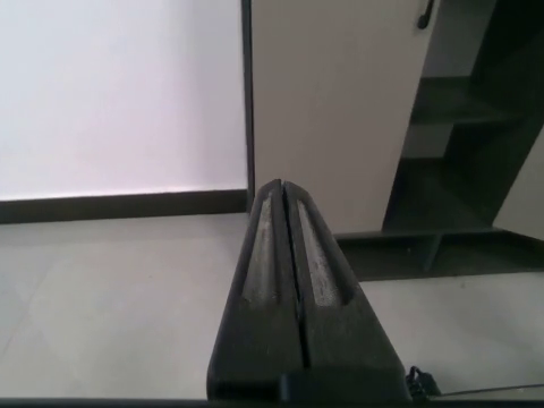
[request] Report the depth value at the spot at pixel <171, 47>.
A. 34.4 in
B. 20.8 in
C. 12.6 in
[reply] B. 20.8 in
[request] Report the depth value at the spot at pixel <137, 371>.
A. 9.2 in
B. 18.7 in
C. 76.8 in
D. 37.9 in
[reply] B. 18.7 in
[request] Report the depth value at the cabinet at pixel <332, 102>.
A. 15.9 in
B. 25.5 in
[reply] A. 15.9 in
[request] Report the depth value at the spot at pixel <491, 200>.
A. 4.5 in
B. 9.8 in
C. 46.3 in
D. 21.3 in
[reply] D. 21.3 in
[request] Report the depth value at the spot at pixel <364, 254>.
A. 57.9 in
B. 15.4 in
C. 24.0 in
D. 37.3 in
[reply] C. 24.0 in
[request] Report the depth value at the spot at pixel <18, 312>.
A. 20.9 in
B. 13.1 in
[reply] A. 20.9 in
